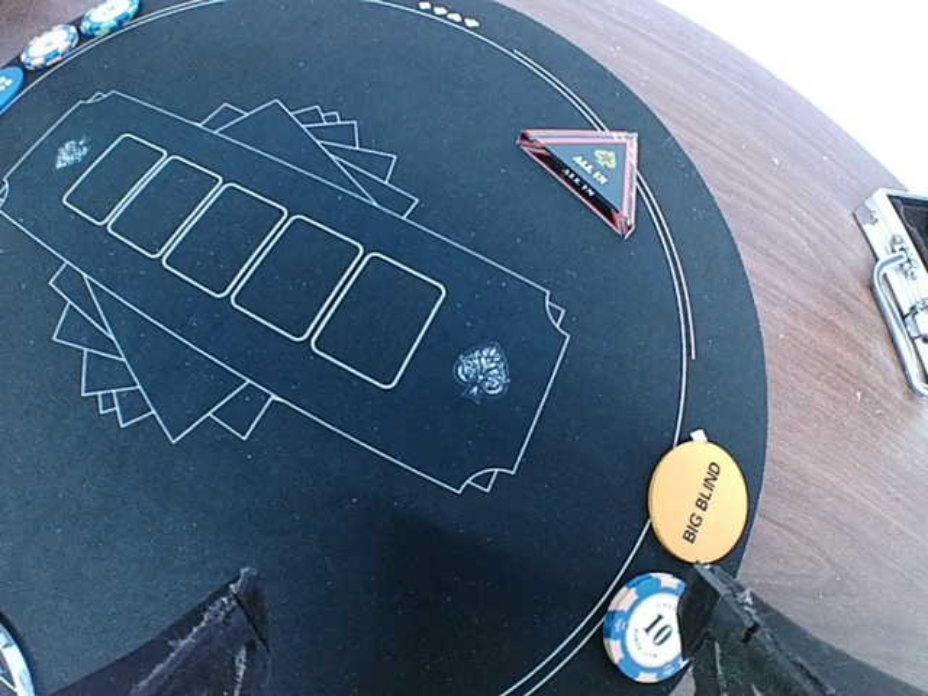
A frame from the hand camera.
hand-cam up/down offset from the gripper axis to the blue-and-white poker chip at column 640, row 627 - down 6 cm
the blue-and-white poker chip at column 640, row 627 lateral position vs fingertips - right 6 cm
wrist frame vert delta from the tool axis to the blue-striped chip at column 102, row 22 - up 19 cm
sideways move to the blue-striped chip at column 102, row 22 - left 23 cm
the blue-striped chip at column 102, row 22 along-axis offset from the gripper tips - 20 cm
